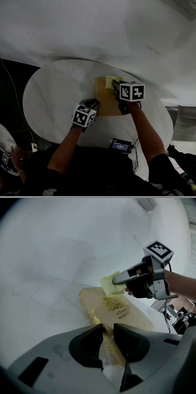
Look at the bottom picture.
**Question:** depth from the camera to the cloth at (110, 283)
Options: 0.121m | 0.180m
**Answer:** 0.180m

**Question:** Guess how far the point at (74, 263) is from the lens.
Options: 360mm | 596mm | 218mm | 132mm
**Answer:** 218mm

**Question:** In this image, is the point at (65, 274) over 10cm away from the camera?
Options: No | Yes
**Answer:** Yes

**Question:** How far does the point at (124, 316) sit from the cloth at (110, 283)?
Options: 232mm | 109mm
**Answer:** 109mm

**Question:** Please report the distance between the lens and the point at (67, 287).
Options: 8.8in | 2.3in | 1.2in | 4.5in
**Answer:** 8.8in

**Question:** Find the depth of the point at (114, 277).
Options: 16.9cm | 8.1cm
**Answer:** 16.9cm

